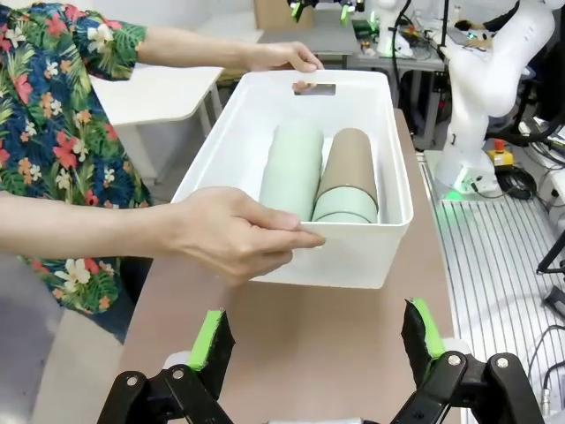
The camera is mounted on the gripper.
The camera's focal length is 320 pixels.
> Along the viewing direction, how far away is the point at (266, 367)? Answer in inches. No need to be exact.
19 inches
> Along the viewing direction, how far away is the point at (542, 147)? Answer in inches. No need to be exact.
35 inches
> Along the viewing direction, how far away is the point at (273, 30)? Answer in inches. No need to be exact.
81 inches
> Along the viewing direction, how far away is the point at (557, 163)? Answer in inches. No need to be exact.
32 inches
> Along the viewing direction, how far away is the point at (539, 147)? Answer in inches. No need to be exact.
35 inches
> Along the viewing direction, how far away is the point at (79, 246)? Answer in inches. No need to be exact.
11 inches
